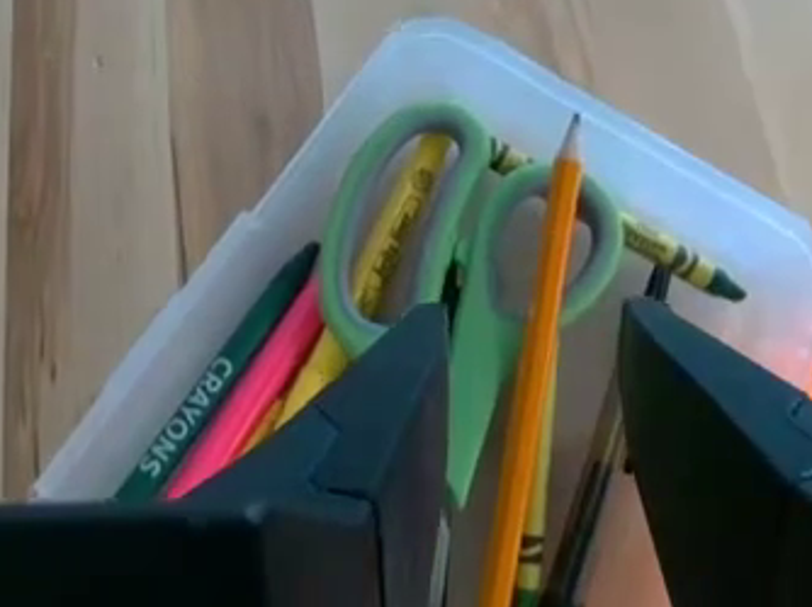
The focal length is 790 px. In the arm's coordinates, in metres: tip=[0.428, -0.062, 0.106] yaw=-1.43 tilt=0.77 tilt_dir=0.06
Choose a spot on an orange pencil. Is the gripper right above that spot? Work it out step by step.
Orange pencil: at (540, 345)
Going straight down, the gripper lands at: (475, 415)
Offset right in the image: about 0.017 m
Offset up in the image: about 0.017 m
Image right, in the arm's axes = (cos(yaw), sin(yaw)) = (cos(-1.43), sin(-1.43)) = (0.140, -0.990)
Image up, in the arm's axes = (-sin(yaw), cos(yaw)) = (0.990, 0.140)
Move = offset right * image right + offset up * image up = 0.017 * (0.140, -0.990) + 0.017 * (0.990, 0.140) = (0.019, -0.014) m
Goal = tip + move = (0.428, -0.062) + (0.019, -0.014) = (0.447, -0.076) m
Length of the move = sqrt(0.019^2 + (-0.014)^2) = 0.024 m
Lined up (within 0.02 m)? 0.024 >= 0.02, so no
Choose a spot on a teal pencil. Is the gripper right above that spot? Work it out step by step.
Teal pencil: at (151, 474)
Going straight down, the gripper lands at: (475, 415)
Offset right in the image: about -0.075 m
Offset up in the image: about -0.013 m
Image right, in the arm's axes = (cos(yaw), sin(yaw)) = (cos(-1.43), sin(-1.43)) = (0.140, -0.990)
Image up, in the arm's axes = (-sin(yaw), cos(yaw)) = (0.990, 0.140)
Move = offset right * image right + offset up * image up = -0.075 * (0.140, -0.990) + (-0.013) * (0.990, 0.140) = (-0.023, 0.072) m
Goal = tip + move = (0.428, -0.062) + (-0.023, 0.072) = (0.405, 0.010) m
Length of the move = sqrt((-0.023)^2 + 0.072^2) = 0.076 m
Lined up (within 0.02 m)? 0.076 >= 0.02, so no
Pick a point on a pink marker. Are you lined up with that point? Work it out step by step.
Pink marker: at (275, 365)
Going straight down, the gripper lands at: (475, 415)
Offset right in the image: about -0.048 m
Offset up in the image: about 0.013 m
Image right, in the arm's axes = (cos(yaw), sin(yaw)) = (cos(-1.43), sin(-1.43)) = (0.140, -0.990)
Image up, in the arm's axes = (-sin(yaw), cos(yaw)) = (0.990, 0.140)
Move = offset right * image right + offset up * image up = -0.048 * (0.140, -0.990) + 0.013 * (0.990, 0.140) = (0.006, 0.049) m
Goal = tip + move = (0.428, -0.062) + (0.006, 0.049) = (0.434, -0.013) m
Length of the move = sqrt(0.006^2 + 0.049^2) = 0.049 m
Lined up (within 0.02 m)? 0.049 >= 0.02, so no
